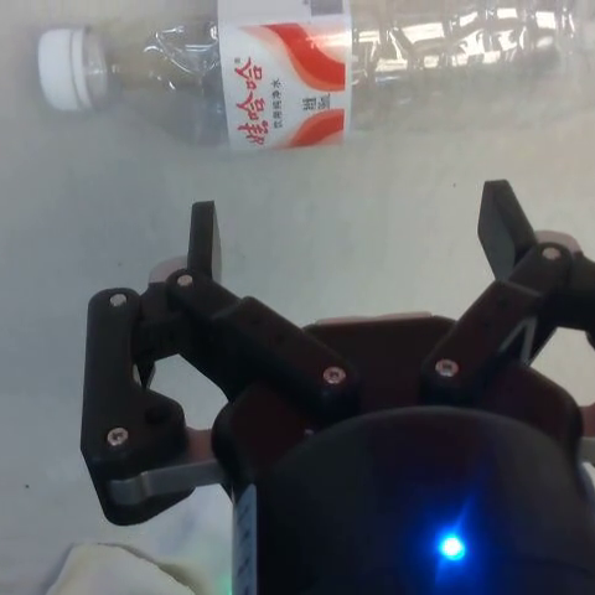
Tap the bottle at (274, 73) on its side nearest the white cap at (62, 62). Does it scoot left or right as the camera sees it? Answer: right
True or false: from the camera, it is false that the bottle at (274, 73) is left of the white cap at (62, 62)? Answer: true
